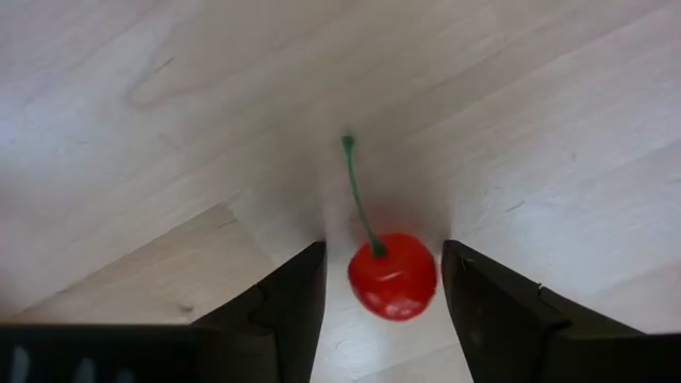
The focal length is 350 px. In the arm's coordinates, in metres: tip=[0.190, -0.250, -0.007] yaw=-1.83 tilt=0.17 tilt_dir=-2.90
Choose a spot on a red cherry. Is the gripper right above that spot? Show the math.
Red cherry: at (391, 279)
Going straight down, the gripper lands at: (375, 255)
Offset right in the image ≈ 0.001 m
Offset up in the image ≈ 0.008 m (measured parallel to the ground, though from here the point appears below the landing spot)
Image right, in the arm's axes = (cos(yaw), sin(yaw)) = (cos(-1.83), sin(-1.83)) = (-0.256, -0.967)
Image up, in the arm's axes = (-sin(yaw), cos(yaw)) = (0.967, -0.256)
Move = offset right × image right + offset up × image up = 0.001 × (-0.256, -0.967) + 0.008 × (0.967, -0.256) = (0.007, -0.003) m
Goal = tip + move = (0.190, -0.250) + (0.007, -0.003) = (0.197, -0.253) m
Length of the move = √(0.007² + (-0.003)²) = 0.008 m
Lined up (within 0.02 m)? 0.008 < 0.02, so yes
